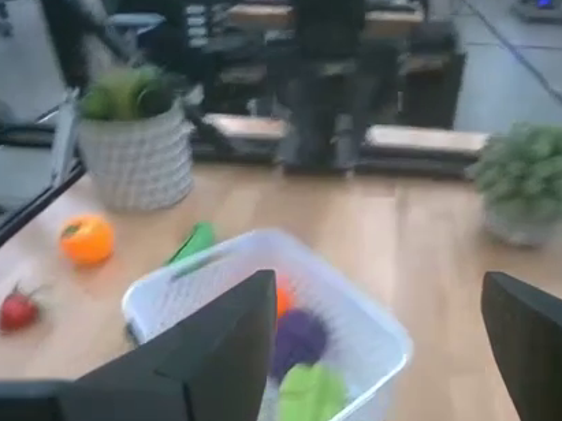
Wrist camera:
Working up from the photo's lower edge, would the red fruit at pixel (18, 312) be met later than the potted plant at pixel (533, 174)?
No
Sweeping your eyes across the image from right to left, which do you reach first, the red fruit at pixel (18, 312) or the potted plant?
The potted plant
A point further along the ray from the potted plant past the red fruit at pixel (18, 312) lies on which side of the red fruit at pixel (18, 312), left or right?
Left
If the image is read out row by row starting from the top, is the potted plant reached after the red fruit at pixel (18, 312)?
No
